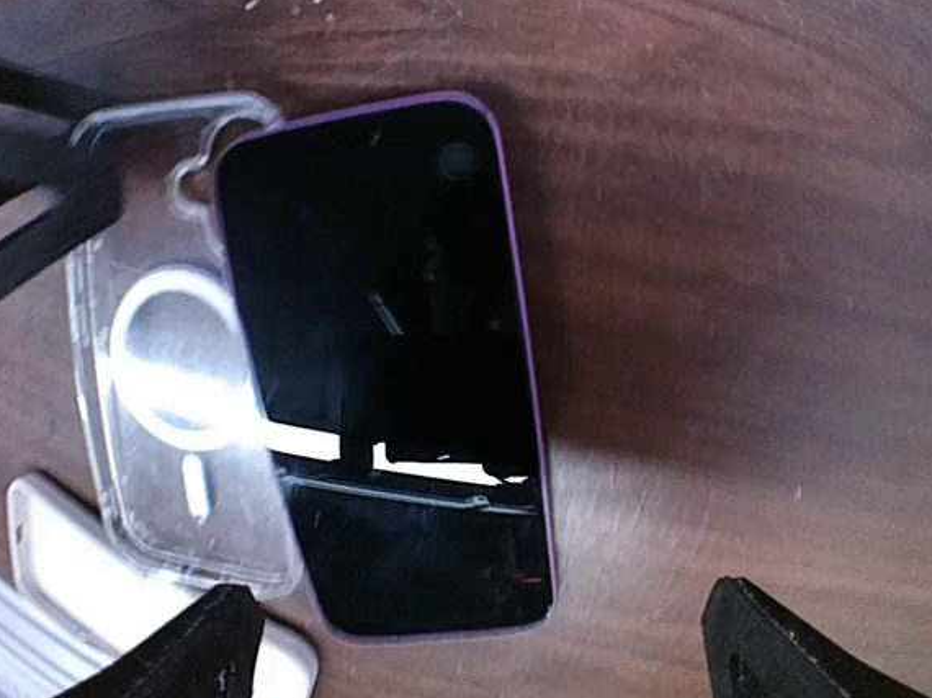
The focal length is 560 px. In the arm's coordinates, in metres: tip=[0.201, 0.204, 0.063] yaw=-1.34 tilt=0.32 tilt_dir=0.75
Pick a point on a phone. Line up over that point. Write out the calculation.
Phone: at (367, 216)
Spot straight below the gripper: (509, 511)
Offset right in the image ~ -0.031 m
Offset up in the image ~ 0.076 m
Image right, in the arm's axes = (cos(yaw), sin(yaw)) = (cos(-1.34), sin(-1.34)) = (0.229, -0.973)
Image up, in the arm's axes = (-sin(yaw), cos(yaw)) = (0.973, 0.229)
Move = offset right * image right + offset up * image up = -0.031 * (0.229, -0.973) + 0.076 * (0.973, 0.229) = (0.067, 0.048) m
New position = tip + move = (0.201, 0.204) + (0.067, 0.048) = (0.268, 0.252) m
Length of the move = sqrt(0.067**2 + 0.048**2) = 0.082 m
Lined up to begin with (within 0.02 m)? 0.082 >= 0.02, so no
